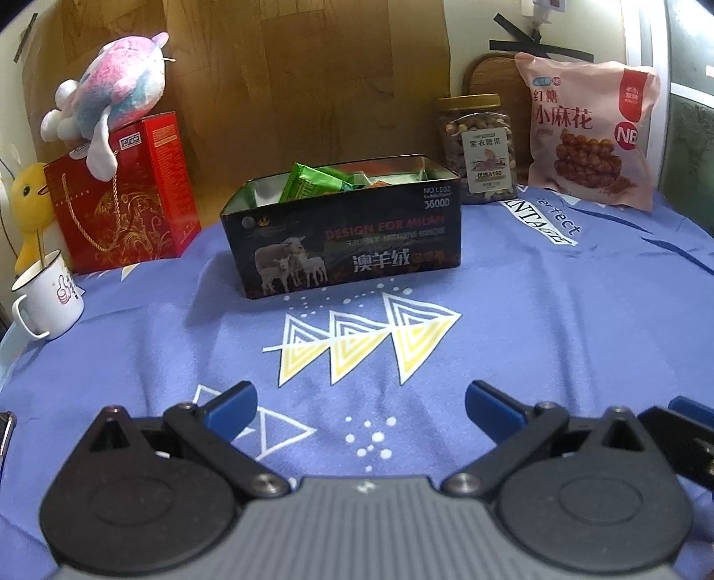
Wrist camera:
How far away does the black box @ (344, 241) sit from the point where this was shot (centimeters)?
Approximately 27.3 cm.
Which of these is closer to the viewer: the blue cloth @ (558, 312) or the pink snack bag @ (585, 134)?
The blue cloth is closer to the camera.
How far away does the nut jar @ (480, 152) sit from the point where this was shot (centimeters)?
I'd say 39.2 cm.
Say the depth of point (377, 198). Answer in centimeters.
I'd estimate 25.5 cm.
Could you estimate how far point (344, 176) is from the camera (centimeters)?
Roughly 36.0 cm.
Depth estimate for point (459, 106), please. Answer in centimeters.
About 37.1 cm.
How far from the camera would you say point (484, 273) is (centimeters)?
Depth: 28.4 cm.
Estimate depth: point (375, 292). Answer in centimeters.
About 28.3 cm.
